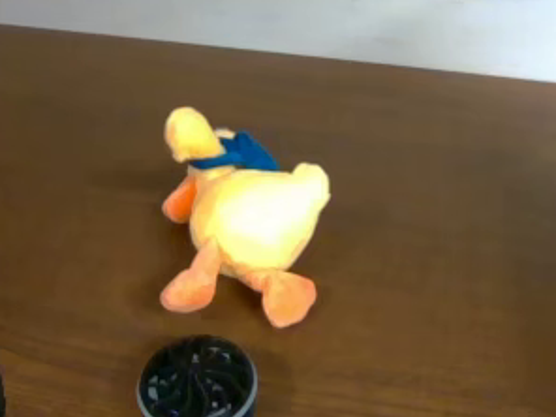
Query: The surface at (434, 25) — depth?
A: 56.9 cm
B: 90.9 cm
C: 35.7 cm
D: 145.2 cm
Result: A
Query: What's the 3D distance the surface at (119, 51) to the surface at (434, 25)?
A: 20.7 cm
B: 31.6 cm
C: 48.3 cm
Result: B
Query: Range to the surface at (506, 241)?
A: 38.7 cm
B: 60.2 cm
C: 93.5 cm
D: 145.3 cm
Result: A
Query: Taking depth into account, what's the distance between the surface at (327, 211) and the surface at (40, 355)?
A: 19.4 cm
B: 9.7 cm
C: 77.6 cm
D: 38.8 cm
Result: A
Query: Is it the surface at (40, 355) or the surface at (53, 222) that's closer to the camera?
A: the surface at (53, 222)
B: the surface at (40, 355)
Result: B
